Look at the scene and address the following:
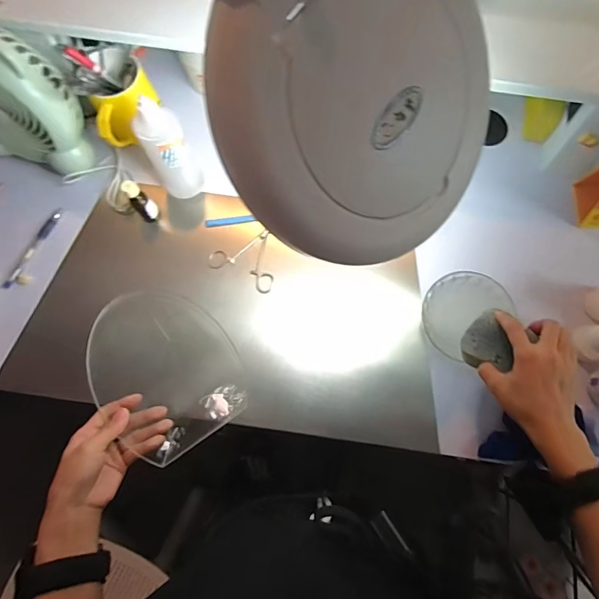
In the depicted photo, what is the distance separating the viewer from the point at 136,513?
1242 mm

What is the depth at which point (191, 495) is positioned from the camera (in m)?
1.273

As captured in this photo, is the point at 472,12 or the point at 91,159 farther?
the point at 91,159

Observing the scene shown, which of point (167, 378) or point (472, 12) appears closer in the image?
point (472, 12)

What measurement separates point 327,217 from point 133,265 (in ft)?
1.476

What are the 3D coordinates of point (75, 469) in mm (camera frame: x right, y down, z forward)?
(-219, 170, 428)

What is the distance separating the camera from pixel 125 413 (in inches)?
18.68

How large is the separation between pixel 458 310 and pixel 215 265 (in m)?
0.349

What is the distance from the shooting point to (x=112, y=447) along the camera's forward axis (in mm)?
473

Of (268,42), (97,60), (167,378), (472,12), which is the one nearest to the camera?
(268,42)

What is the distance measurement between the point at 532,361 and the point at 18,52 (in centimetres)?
67.7

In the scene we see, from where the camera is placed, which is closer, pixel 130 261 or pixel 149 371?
pixel 149 371

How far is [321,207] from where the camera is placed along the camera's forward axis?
0.921 ft

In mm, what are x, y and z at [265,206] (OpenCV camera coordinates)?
(-20, -59, 274)

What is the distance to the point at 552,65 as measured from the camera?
2.325 feet

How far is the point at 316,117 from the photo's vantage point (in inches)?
10.33

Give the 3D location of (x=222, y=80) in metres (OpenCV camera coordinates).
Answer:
(-0.041, -0.120, 0.241)

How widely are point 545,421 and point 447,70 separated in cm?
32.0

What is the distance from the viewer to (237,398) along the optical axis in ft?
1.563

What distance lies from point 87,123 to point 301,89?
1.752 ft

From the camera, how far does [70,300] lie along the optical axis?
65.6 cm

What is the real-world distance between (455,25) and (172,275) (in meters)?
0.478

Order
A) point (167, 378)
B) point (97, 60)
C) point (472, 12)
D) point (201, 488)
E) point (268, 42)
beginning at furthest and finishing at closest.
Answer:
point (201, 488)
point (97, 60)
point (167, 378)
point (472, 12)
point (268, 42)
